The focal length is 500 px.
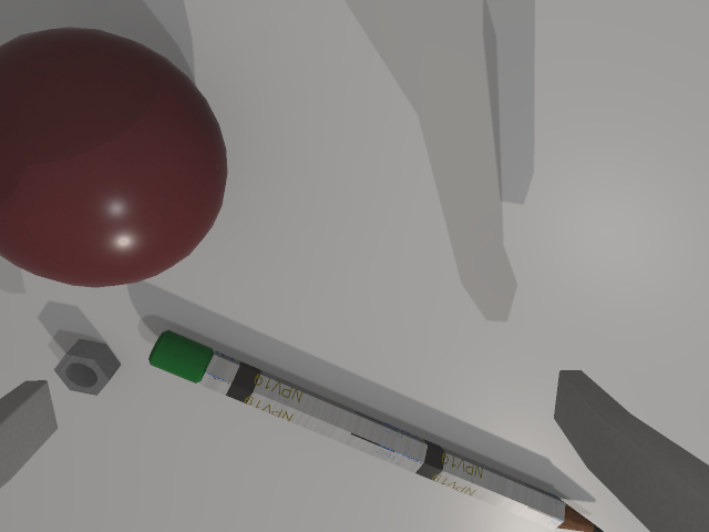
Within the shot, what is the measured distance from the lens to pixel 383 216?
111 mm

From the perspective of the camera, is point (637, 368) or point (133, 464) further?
point (133, 464)

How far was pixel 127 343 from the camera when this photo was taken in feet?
0.439

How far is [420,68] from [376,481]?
0.120 meters

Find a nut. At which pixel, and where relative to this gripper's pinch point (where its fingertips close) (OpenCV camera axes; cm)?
(82, 374), offset (-6.4, 0.2, 3.3)

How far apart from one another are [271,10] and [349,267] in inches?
2.20

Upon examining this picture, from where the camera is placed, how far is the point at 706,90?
94 mm

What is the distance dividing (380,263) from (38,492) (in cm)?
14.7

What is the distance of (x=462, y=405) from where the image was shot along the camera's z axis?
136 mm

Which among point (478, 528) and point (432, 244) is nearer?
point (432, 244)

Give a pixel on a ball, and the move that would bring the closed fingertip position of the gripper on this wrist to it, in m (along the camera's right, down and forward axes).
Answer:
[103,159], offset (-0.024, -0.043, -0.036)

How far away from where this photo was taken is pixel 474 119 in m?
0.099

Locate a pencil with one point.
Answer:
(360, 431)

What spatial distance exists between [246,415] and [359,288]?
2.16 inches

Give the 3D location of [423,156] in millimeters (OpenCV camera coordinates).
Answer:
(14, -23, 104)

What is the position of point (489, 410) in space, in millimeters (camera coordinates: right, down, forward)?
(37, 40, 136)

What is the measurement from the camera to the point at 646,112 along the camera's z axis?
0.096m

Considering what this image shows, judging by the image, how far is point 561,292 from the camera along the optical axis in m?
0.117

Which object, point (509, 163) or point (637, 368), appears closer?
point (509, 163)

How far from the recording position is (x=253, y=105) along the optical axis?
101 mm
